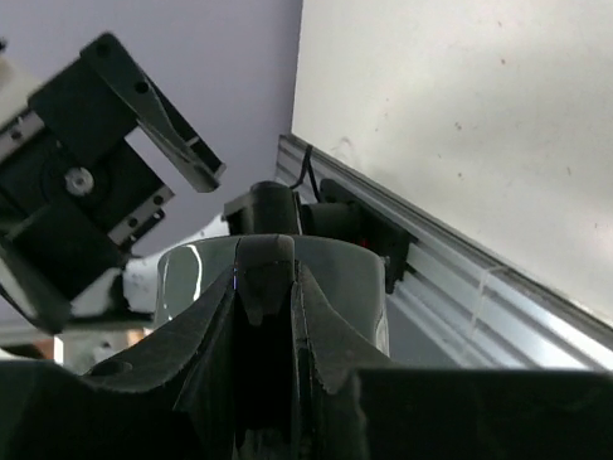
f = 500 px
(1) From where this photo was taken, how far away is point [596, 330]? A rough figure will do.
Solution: In this image, the depth of point [596, 330] is roughly 311 mm.
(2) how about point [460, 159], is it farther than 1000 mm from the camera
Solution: no
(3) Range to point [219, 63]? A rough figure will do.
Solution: The distance between the lens and point [219, 63] is 735 mm.
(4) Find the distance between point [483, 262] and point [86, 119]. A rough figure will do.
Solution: Going straight from point [483, 262] to point [86, 119] covers 304 mm.
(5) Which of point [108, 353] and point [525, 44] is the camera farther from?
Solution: For point [108, 353] versus point [525, 44], the deeper object is point [108, 353].
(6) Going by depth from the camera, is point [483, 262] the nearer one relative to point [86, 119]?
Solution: no
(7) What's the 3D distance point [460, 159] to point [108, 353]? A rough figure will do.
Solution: Between point [460, 159] and point [108, 353], the distance is 841 mm.
